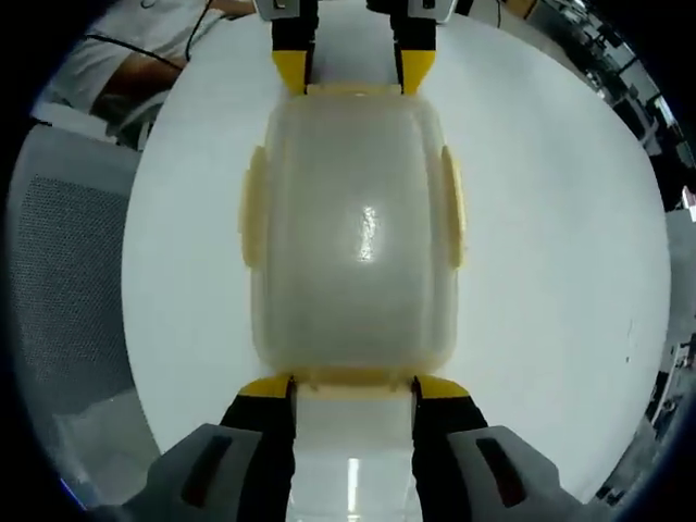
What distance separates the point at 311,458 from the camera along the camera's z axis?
11.9 cm

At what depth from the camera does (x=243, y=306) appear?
0.12m

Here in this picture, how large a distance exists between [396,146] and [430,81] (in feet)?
0.29

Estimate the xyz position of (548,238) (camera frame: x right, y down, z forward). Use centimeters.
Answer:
(14.7, -2.1, 12.4)

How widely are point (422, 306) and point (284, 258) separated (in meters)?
0.07

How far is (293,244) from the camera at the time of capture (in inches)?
4.52

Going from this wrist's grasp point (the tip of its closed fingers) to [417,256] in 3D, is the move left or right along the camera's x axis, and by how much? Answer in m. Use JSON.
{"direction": "right", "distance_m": 0.022}

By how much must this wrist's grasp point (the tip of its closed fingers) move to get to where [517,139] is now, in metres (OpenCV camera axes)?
(0.122, -0.158, 0.000)

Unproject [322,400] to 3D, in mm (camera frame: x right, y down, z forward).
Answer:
(-17, 79, 119)

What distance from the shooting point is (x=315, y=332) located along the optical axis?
0.373 ft

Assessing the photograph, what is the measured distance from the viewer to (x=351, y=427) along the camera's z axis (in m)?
0.12

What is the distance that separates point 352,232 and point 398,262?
28mm

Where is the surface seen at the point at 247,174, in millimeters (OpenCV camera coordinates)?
(-65, -58, 124)

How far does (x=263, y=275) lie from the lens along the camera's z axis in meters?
0.11

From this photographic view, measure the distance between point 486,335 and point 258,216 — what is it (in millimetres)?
151

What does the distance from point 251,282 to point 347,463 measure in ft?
0.46

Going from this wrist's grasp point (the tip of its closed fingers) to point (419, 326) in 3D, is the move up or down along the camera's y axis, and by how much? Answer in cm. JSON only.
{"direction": "up", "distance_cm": 2.4}

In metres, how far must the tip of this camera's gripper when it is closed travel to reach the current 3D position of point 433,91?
0.20

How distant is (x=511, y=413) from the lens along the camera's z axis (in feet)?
0.39

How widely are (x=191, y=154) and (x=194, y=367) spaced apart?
0.16 m

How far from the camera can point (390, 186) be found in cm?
11.6

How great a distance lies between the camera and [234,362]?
0.400ft
